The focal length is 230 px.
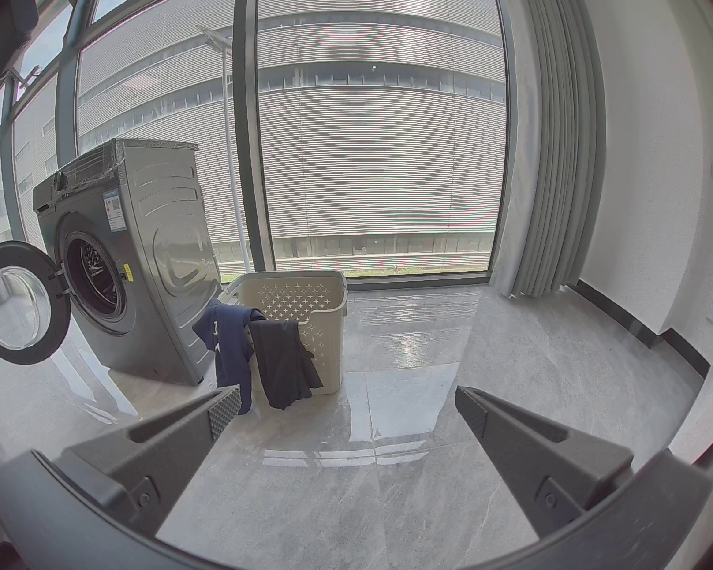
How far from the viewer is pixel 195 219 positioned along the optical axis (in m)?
0.705

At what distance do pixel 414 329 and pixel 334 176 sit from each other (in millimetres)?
869

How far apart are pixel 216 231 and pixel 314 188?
62.9 cm

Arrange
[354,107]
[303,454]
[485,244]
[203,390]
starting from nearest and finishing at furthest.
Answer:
[303,454]
[203,390]
[354,107]
[485,244]

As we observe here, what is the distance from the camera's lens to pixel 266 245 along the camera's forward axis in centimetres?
116.5

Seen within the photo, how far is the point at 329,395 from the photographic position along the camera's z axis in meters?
0.725

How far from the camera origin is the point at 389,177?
1159 mm

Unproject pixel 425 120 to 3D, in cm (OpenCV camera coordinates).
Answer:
(38.2, -87.0, 102.5)

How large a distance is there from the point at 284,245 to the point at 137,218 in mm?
862

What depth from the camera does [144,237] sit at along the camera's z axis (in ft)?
1.524

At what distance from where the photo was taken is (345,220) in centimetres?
124.7

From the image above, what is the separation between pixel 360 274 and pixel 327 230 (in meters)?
0.337

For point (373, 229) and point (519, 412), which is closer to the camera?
point (519, 412)

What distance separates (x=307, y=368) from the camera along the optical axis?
58.7 centimetres

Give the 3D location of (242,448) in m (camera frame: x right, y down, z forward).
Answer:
(-0.320, 0.476, 0.531)

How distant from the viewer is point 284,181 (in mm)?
1108

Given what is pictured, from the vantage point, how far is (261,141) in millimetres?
991

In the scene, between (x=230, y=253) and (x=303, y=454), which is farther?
(x=230, y=253)

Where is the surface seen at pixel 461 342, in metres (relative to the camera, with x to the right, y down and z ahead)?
(0.457, 0.253, 0.940)

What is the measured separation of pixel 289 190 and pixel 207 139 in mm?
544

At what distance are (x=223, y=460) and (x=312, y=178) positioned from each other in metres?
1.243

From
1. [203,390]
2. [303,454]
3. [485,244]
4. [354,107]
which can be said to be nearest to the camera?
[303,454]
